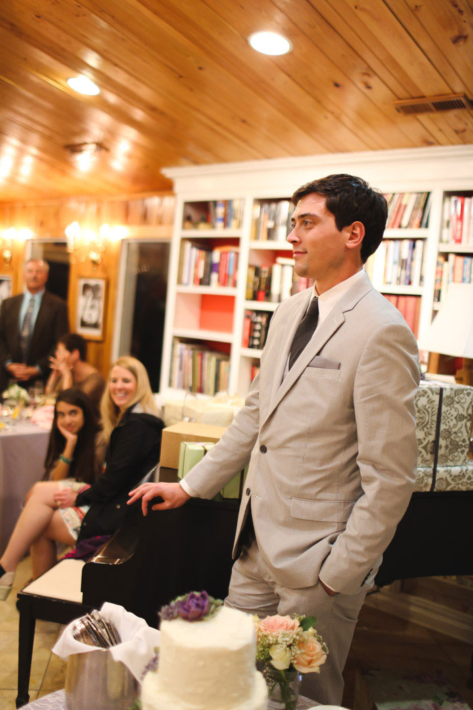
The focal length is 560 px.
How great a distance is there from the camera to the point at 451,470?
1979 mm

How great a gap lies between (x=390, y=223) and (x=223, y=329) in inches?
64.1

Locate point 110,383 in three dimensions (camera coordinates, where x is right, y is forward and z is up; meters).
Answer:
(-0.68, 3.03, -0.15)

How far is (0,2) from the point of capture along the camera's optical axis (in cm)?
221

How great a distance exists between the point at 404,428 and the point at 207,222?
3387 mm

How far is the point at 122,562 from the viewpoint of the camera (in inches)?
72.1

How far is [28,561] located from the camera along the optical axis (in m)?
3.47

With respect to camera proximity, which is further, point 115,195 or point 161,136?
point 115,195

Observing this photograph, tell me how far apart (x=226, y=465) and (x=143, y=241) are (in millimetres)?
4376

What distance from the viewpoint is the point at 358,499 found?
4.32 ft

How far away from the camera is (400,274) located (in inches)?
140

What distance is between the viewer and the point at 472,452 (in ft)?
7.48

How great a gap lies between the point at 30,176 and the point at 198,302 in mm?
2074

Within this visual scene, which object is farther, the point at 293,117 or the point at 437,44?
the point at 293,117

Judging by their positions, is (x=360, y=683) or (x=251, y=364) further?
(x=251, y=364)

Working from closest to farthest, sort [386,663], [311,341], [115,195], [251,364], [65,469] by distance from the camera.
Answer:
[311,341] < [386,663] < [65,469] < [251,364] < [115,195]

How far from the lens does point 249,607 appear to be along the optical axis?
1.50 m

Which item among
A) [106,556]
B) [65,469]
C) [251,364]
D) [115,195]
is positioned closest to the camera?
[106,556]

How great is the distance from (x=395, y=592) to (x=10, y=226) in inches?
224

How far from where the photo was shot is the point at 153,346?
5.67m

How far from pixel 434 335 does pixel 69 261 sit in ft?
15.1

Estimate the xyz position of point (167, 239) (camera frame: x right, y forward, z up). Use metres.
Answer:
(-0.68, 5.49, 1.13)

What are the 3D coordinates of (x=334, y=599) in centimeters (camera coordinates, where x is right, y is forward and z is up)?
(23, 133, -58)
